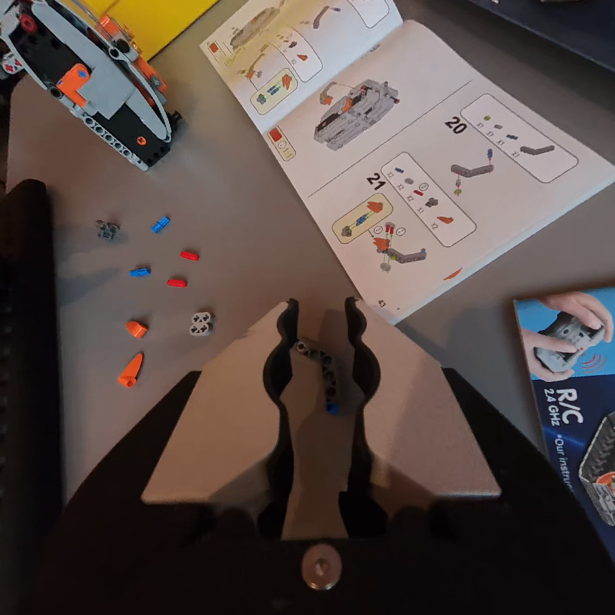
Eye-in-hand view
Measured from the camera, the bent grey beam at x=323, y=367 is 17.5 centimeters away.
In camera coordinates, the surface at x=67, y=152 has a depth of 41.8 centimeters.
From where the picture was taken, the grey table at x=256, y=199 is about 25.0 centimeters away.
The surface at x=181, y=227 sits 27.6 centimeters from the camera.
By my estimate, the surface at x=80, y=317 is 29.1 centimeters from the camera.
